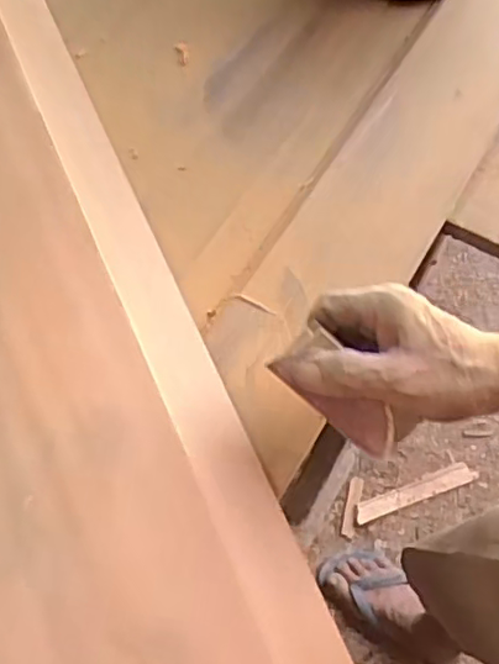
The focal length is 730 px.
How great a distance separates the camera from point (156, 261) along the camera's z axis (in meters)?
0.561

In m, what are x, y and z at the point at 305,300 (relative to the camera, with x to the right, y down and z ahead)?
(0.044, -0.024, 0.563)

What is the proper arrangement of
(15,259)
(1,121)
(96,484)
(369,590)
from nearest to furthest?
(96,484) < (15,259) < (1,121) < (369,590)

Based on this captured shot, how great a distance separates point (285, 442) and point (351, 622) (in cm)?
77.6

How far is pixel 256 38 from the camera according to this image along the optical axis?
67.4cm

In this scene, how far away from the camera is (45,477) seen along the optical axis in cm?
48.1

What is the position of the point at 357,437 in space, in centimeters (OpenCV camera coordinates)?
(6.7, 6.5, 44.2)

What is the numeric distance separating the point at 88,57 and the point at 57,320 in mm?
272

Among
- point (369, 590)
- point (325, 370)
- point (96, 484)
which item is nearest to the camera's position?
point (325, 370)

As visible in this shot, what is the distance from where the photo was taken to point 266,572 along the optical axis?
459mm

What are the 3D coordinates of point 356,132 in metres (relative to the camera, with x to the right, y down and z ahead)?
(0.091, -0.169, 0.611)

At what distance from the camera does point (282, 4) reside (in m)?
0.696

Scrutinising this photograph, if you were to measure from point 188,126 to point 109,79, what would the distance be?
0.271 feet

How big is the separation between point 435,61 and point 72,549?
1.660 feet

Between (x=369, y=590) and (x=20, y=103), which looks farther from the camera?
(x=369, y=590)

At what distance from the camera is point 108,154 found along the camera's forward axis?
0.610 m

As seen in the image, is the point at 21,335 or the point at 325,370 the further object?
the point at 21,335

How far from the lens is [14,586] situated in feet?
1.484

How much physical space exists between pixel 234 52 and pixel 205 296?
9.87 inches

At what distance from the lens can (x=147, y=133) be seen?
63.1 cm

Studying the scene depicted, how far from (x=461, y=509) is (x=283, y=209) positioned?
0.844m

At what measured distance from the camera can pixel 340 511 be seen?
1248 millimetres

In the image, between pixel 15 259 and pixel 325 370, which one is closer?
pixel 325 370
